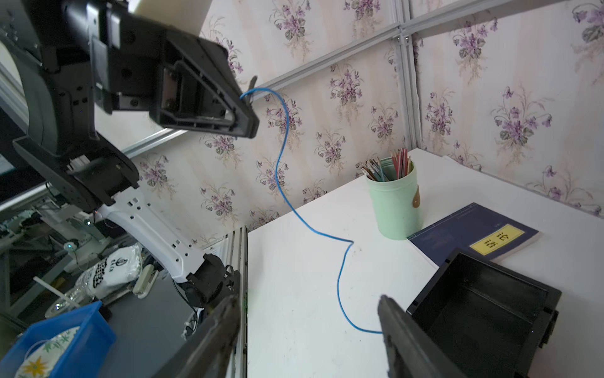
How far forward, along the gripper's axis, is the mint cup from the tips of the jaws (centimeters)? Number only. 33.1
left/right + up/down from the gripper axis to the black bin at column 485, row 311
Answer in centimeters. Number only. Positive means left and down. [-28.5, 22.6]
left/right distance from the fingertips to the mint cup
Answer in centimeters. Number only. Positive means left. -18.9
How far forward, along the gripper's axis, is the black bin from the tips of the jaws (centimeters)? Number only. 15.8
